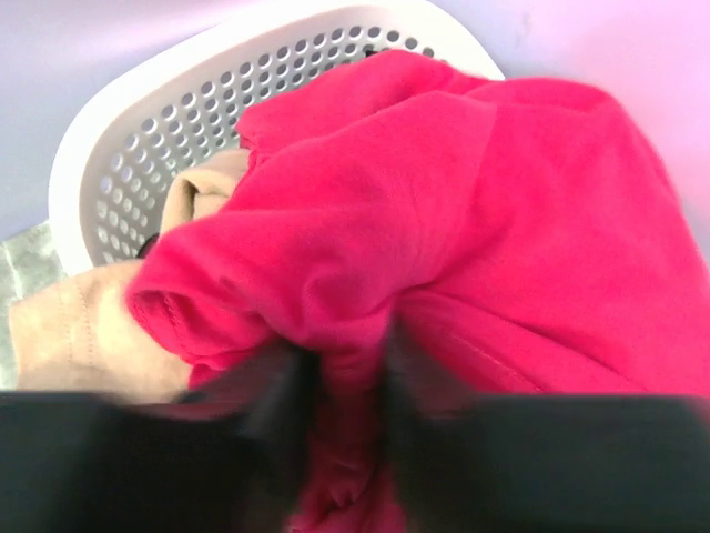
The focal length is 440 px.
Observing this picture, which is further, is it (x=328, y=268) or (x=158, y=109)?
(x=158, y=109)

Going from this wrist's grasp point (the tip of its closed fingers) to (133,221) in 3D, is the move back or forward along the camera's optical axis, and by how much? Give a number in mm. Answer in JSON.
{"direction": "forward", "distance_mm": 67}

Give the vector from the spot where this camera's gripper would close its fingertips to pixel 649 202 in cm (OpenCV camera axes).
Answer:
(11.3, -4.2, 1.4)

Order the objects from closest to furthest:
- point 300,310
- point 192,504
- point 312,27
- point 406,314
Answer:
point 192,504 < point 300,310 < point 406,314 < point 312,27

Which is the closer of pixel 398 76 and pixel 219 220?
pixel 219 220

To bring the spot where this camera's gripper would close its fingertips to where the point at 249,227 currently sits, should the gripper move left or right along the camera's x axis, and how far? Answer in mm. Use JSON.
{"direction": "left", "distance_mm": 24}

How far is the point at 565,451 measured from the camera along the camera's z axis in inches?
1.22

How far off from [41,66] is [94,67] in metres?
0.02

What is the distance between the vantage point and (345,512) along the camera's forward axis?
11.4cm

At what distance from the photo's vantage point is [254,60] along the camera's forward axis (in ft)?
0.74

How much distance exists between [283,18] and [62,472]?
9.21 inches

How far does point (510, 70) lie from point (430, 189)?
18.9 cm

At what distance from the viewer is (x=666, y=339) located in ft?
0.46

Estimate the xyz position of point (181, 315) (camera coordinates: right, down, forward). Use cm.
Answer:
(-4.8, 1.4, 11.4)

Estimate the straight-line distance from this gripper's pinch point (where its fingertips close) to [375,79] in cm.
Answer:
9.4

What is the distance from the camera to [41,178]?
0.22 metres

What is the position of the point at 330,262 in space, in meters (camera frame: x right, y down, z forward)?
(-0.009, 0.000, 0.111)

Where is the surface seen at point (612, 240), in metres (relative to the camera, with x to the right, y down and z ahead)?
(0.086, -0.008, 0.149)

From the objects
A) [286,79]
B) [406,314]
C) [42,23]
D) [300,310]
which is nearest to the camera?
[300,310]

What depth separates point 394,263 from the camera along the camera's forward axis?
0.402 feet

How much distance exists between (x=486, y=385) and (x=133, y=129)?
0.18m

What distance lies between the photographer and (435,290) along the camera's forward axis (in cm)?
13.8

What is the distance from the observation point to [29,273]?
0.24 metres

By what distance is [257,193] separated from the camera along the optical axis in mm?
125

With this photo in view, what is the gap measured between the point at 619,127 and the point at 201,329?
0.17 m

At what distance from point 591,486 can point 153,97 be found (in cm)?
21.6

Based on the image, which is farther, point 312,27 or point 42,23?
point 312,27
